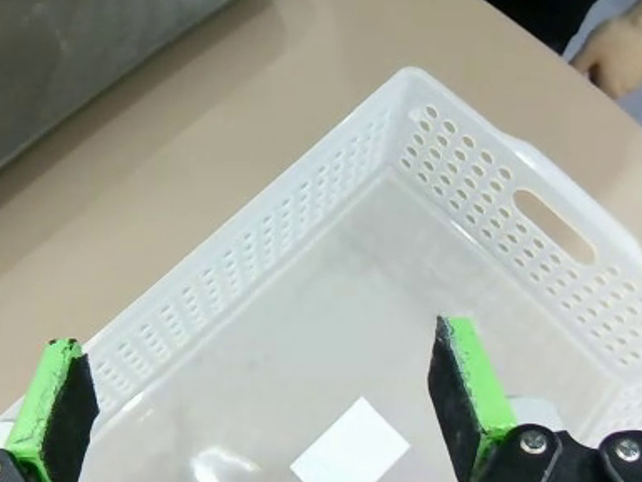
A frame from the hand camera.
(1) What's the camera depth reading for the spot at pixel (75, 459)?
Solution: 0.115 m
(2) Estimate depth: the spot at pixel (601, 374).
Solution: 0.321 m
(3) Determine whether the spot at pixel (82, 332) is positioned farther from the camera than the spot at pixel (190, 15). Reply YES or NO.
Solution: NO
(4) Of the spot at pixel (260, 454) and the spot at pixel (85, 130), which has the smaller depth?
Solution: the spot at pixel (260, 454)
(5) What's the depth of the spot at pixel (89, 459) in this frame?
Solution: 0.275 m
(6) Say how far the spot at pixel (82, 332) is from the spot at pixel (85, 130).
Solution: 0.126 m
